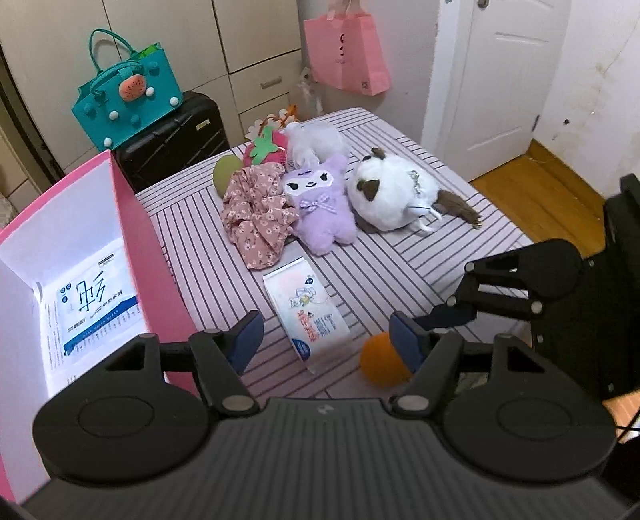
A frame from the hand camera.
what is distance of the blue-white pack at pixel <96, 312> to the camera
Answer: Roughly 9.0 in.
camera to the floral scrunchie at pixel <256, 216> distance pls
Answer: Roughly 9.4 in.
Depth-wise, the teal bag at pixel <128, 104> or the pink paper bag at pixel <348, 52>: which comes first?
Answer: The teal bag.
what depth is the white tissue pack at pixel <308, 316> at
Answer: Roughly 8.5 in.
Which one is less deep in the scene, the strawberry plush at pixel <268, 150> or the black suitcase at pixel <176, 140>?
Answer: The strawberry plush.
